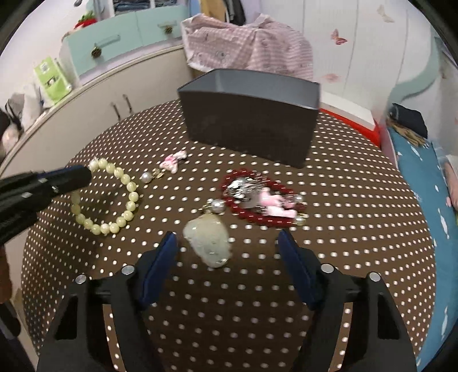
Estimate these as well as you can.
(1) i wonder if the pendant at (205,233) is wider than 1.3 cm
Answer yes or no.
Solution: yes
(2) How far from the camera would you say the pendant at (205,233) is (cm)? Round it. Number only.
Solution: 13
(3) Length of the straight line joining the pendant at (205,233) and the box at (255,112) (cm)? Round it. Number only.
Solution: 11
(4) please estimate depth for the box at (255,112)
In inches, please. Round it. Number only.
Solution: 6
